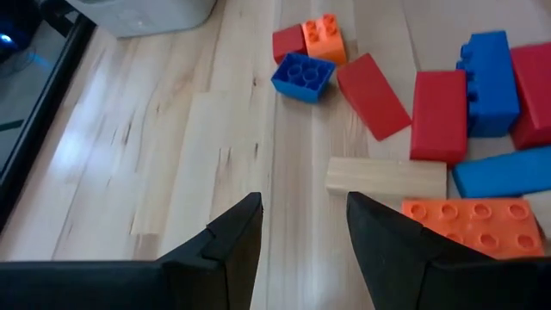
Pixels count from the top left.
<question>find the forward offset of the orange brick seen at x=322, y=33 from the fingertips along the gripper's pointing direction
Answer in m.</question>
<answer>~0.178 m</answer>
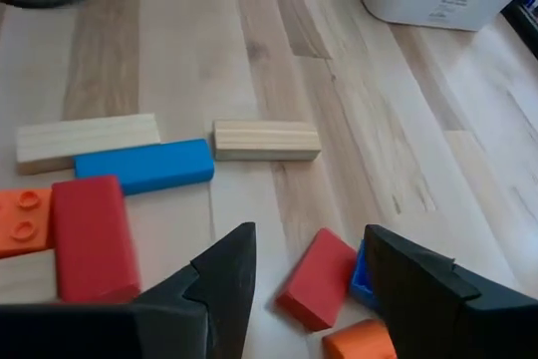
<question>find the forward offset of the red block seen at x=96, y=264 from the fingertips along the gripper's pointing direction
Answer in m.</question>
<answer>~0.026 m</answer>
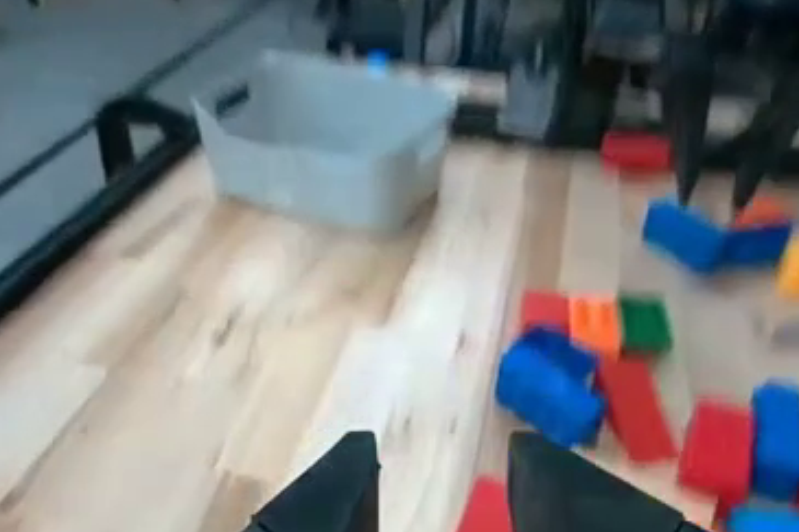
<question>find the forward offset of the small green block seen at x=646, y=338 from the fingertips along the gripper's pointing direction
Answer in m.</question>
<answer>~0.334 m</answer>
